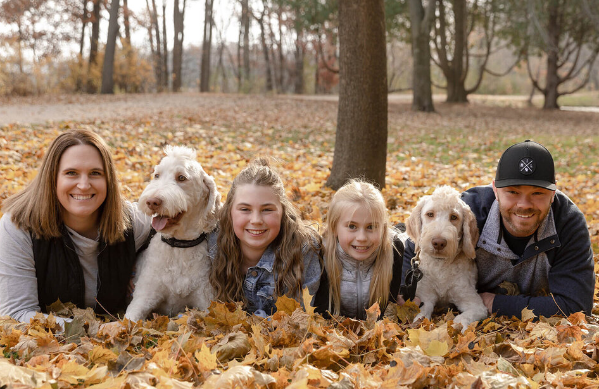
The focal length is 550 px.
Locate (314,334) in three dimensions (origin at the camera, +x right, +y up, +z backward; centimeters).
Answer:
(9, -85, -330)

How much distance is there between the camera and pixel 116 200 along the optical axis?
387 cm

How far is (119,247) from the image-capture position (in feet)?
13.0

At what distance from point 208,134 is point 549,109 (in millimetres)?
21277

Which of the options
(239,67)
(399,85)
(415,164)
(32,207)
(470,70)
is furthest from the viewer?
(399,85)

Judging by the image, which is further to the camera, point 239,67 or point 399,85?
point 399,85

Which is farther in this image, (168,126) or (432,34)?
(432,34)

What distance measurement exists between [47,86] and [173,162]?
25.6 metres

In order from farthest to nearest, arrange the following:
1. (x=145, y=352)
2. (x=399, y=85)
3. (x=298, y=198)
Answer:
(x=399, y=85)
(x=298, y=198)
(x=145, y=352)

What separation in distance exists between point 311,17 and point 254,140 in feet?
43.6

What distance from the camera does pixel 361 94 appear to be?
688 centimetres

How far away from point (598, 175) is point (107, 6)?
2362 centimetres

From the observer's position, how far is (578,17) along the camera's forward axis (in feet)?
77.3

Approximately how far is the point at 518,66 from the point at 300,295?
2710cm

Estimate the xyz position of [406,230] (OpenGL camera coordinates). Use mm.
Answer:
(786, -266, -4007)

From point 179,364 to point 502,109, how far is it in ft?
85.5

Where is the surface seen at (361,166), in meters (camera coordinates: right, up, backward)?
(0.80, 0.37, -7.06)

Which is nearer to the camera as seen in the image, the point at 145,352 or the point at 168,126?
the point at 145,352

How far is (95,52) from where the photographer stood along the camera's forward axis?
2697 centimetres

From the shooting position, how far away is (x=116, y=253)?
12.9 ft

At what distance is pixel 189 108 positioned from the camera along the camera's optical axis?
17.7 m

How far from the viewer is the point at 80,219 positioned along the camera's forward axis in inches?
152

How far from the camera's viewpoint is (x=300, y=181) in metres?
7.87
